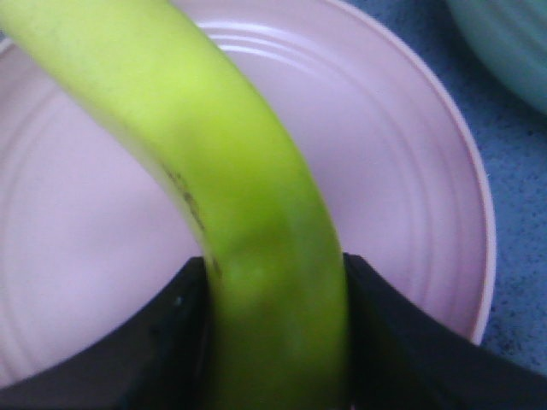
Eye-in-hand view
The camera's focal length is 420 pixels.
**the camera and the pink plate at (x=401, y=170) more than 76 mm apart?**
yes

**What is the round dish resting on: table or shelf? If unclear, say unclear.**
Unclear

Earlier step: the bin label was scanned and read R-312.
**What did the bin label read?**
R-312

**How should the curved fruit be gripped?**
Grip it gently around the middle so it doesn't bruise.

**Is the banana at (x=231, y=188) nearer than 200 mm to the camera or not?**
yes

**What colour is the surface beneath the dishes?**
Speckled blue

